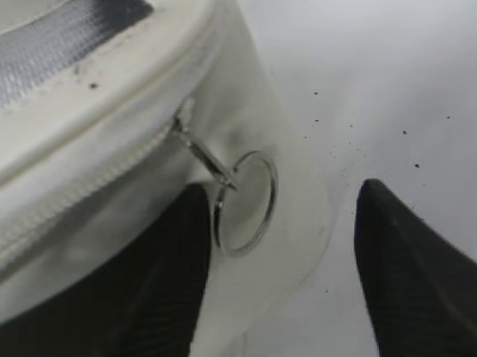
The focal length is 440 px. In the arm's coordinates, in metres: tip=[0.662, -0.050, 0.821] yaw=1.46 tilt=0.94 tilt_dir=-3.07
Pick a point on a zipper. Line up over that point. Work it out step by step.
Zipper: pixel (80, 188)
Going straight down, the gripper lands at: (328, 272)
Gap right in the image ~ -0.026 m
Gap up in the image ~ -0.006 m (as if seen from straight overhead; perspective puts the point's pixel above the landing spot)
Image right, in the arm's axes = (cos(yaw), sin(yaw)) = (cos(1.46), sin(1.46)) = (0.111, 0.994)
Image up, in the arm's axes = (-sin(yaw), cos(yaw)) = (-0.994, 0.111)
Move = gap right * image right + gap up * image up = -0.026 * (0.111, 0.994) + (-0.006) * (-0.994, 0.111) = (0.003, -0.027) m
Target = tip + move = (0.662, -0.050) + (0.003, -0.027) = (0.665, -0.077) m
Distance to move = sqrt(0.003**2 + (-0.027)**2) = 0.027 m
Lined up to begin with (within 0.02 m)? 0.027 >= 0.02, so no
